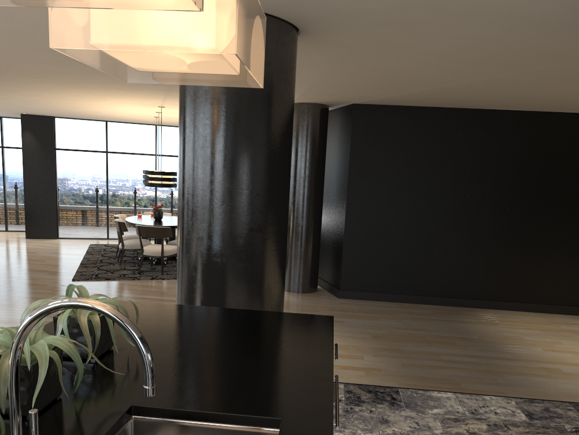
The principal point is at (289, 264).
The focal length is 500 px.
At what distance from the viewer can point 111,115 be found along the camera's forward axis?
10.2 m

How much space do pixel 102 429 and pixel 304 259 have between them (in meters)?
6.18

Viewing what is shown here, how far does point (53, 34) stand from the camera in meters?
1.43

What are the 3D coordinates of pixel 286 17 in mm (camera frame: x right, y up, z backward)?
(-20, 1626, -3283)

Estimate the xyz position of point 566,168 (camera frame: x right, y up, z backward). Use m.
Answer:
(3.73, 1.30, -6.71)

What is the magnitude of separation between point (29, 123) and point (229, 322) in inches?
425

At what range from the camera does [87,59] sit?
5.38ft

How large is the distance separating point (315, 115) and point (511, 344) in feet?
12.9

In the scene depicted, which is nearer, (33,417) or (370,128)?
(33,417)

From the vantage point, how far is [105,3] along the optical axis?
1.05 m

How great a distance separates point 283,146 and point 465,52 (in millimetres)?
1689

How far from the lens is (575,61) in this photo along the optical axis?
3996 millimetres

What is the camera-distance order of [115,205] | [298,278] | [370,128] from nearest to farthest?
[370,128] → [298,278] → [115,205]

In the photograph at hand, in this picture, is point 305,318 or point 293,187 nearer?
point 305,318

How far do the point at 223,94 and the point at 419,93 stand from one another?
133 inches

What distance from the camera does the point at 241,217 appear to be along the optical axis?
11.1 feet

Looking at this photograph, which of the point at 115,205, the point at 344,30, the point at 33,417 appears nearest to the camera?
the point at 33,417

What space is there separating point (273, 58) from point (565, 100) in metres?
4.12

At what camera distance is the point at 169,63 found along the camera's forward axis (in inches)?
67.2

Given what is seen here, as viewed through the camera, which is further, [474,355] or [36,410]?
[474,355]

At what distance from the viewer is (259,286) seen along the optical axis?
356cm

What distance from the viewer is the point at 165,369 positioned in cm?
165

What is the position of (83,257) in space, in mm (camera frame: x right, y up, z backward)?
(-3834, 138, -9286)
